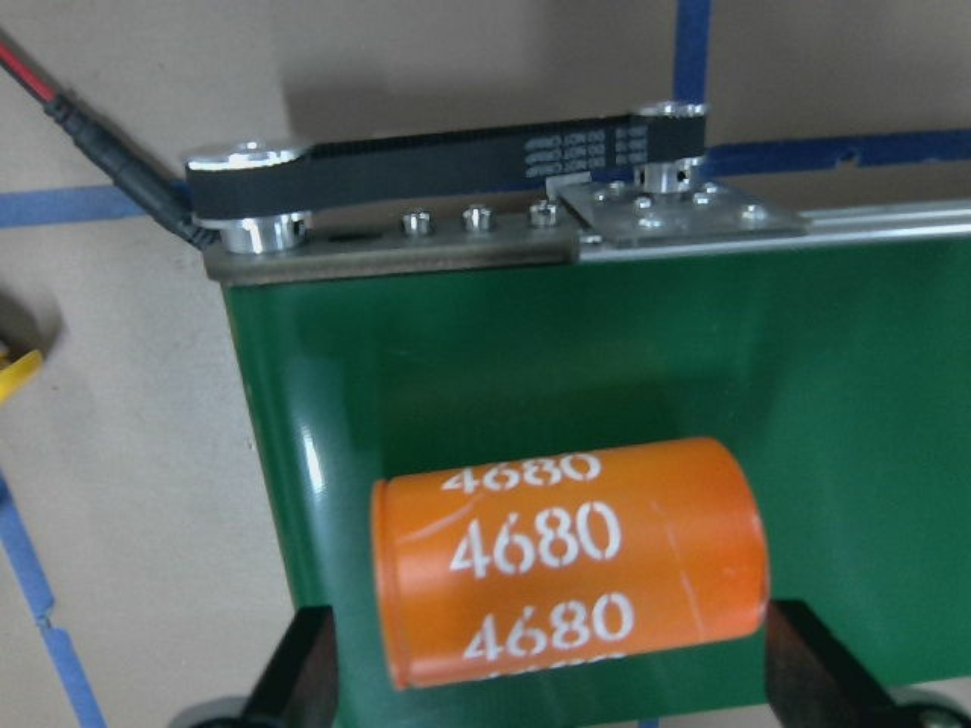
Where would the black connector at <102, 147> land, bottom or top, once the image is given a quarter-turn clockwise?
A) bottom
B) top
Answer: B
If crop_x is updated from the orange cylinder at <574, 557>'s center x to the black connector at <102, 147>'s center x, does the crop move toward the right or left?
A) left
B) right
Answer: A
